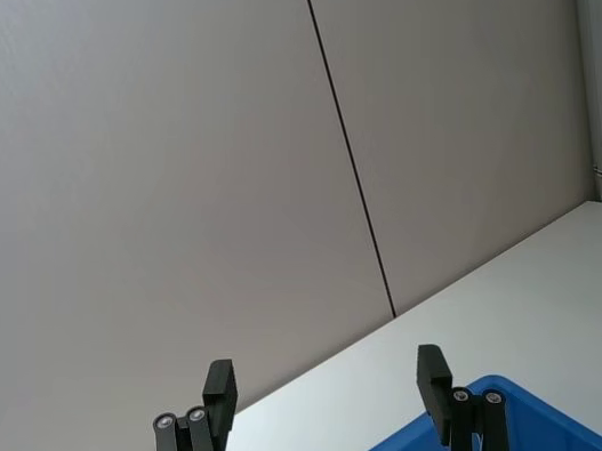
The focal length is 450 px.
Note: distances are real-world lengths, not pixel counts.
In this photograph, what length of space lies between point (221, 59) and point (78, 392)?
361 millimetres

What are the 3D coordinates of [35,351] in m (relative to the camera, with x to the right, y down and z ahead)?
(-0.247, 0.117, 0.425)

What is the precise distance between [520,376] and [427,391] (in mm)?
340

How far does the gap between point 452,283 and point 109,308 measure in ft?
1.499

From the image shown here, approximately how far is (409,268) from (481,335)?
0.431 feet

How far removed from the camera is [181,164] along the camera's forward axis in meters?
0.458

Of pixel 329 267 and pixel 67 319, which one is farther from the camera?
pixel 329 267

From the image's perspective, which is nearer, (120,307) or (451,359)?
(120,307)

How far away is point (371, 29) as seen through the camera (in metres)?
0.526

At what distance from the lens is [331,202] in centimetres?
54.2

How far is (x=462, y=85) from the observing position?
1.960 feet

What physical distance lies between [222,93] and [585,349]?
45.2 cm

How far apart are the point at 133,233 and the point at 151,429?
0.214m

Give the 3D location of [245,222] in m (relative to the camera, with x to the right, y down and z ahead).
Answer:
(-0.061, -0.004, 0.497)

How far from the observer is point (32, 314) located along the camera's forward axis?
420 millimetres

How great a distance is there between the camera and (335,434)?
0.442 metres

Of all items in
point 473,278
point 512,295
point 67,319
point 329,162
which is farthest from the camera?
point 473,278

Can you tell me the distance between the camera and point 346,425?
44.9 centimetres

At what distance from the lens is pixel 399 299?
0.612 meters

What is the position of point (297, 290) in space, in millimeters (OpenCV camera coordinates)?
(-4, 77, 540)

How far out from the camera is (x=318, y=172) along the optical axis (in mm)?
527

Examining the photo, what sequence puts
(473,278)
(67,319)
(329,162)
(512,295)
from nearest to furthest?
(67,319) < (329,162) < (512,295) < (473,278)

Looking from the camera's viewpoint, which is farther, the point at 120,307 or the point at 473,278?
the point at 473,278
